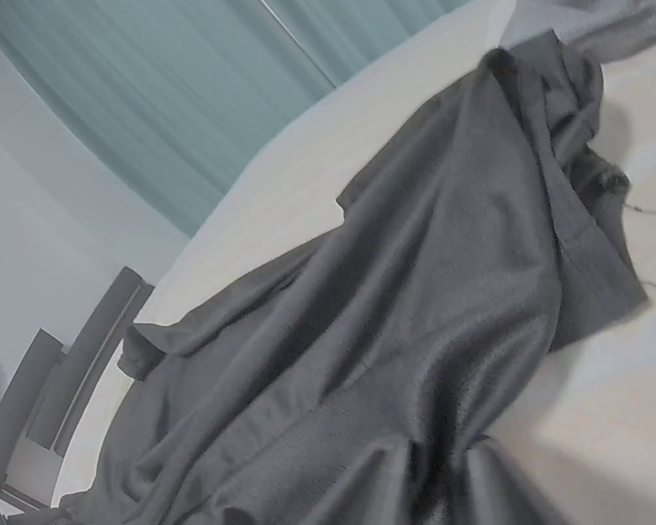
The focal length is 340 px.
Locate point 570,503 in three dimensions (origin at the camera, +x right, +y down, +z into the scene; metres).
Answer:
(0.059, 0.065, 0.062)

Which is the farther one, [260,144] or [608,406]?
[260,144]

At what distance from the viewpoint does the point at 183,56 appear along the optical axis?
1568 millimetres

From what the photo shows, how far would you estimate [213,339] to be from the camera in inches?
12.63

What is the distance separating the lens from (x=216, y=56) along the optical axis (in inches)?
60.30

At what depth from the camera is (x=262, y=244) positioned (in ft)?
1.327

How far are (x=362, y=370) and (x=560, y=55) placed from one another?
0.620ft

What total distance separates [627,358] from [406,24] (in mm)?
1522

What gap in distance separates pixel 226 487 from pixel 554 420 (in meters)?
0.184

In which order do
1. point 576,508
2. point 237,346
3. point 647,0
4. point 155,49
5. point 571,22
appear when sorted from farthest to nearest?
point 155,49, point 237,346, point 571,22, point 647,0, point 576,508

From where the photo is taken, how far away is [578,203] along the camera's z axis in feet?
0.351

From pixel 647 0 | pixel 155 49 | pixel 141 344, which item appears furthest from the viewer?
pixel 155 49

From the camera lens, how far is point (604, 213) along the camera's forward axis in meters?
0.100

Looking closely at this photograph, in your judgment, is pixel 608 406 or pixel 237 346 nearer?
pixel 608 406

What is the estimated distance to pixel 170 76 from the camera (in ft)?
5.471

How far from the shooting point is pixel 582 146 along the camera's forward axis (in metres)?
0.116

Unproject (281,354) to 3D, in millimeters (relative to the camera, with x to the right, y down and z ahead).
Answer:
(-27, 52, 197)

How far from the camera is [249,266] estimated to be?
15.25 inches

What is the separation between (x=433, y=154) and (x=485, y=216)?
5.5 centimetres

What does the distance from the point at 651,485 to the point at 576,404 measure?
31 millimetres

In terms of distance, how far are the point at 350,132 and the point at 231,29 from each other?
1369 millimetres

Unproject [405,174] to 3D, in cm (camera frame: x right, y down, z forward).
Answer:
(3.8, -4.5, 16.8)

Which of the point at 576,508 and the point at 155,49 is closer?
the point at 576,508
